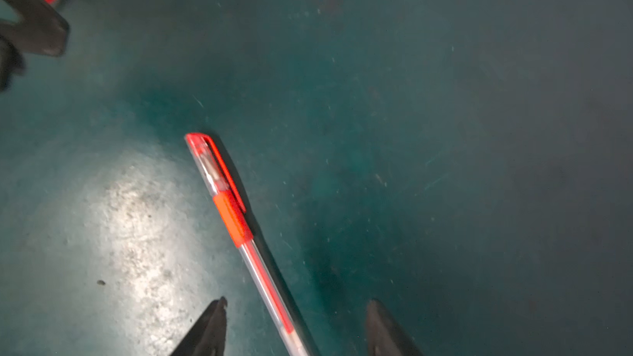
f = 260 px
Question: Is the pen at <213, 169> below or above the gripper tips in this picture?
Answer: above

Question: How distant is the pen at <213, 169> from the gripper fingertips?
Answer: 9 cm

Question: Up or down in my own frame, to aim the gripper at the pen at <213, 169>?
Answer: up

